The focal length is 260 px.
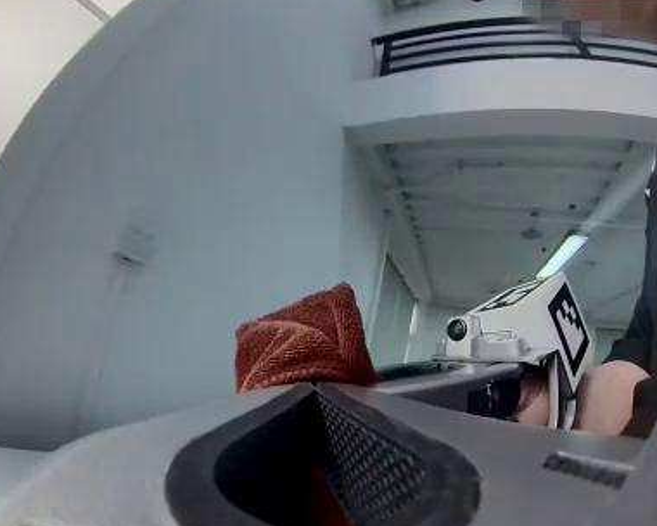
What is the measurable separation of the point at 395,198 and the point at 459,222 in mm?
829

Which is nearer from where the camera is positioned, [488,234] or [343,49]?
[343,49]

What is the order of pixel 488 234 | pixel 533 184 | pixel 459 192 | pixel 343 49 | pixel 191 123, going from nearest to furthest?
pixel 191 123 → pixel 343 49 → pixel 533 184 → pixel 459 192 → pixel 488 234

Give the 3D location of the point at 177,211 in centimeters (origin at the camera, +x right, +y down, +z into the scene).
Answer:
(-42.6, -14.4, 66.0)

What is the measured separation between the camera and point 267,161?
0.978 metres

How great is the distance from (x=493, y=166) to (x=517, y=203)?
0.543 metres

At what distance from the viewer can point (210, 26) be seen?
64.3 cm

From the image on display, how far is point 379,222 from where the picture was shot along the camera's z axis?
7.689 ft

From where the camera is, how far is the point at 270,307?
3.468 ft

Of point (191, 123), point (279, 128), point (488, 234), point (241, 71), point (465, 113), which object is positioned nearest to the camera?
point (191, 123)

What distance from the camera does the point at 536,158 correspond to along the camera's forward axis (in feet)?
5.277

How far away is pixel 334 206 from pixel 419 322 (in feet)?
11.341

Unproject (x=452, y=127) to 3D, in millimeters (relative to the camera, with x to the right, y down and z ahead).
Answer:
(727, -784, 1344)

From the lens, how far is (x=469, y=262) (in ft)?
10.948

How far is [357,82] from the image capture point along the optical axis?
64.64 inches

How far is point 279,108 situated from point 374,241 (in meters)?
1.443

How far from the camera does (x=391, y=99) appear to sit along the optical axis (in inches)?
57.25

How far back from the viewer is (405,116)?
1.373 metres

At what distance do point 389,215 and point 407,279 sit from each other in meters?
1.720

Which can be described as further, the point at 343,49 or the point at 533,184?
the point at 533,184

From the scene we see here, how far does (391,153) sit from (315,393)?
2230 millimetres

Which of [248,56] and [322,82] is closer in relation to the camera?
[248,56]

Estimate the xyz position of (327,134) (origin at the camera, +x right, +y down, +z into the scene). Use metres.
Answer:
(0.001, -0.741, 1.403)
